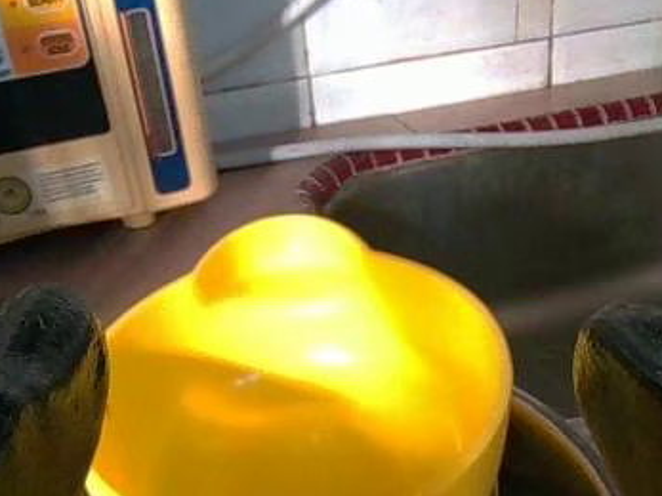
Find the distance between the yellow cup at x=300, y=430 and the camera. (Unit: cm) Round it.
23 cm

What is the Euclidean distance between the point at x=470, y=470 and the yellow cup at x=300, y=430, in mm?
82 mm

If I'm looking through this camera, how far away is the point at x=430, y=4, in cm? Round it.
57 cm

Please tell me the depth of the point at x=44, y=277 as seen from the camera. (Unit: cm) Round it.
38 cm

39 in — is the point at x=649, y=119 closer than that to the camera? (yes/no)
yes

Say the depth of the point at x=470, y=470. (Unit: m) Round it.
0.16 m

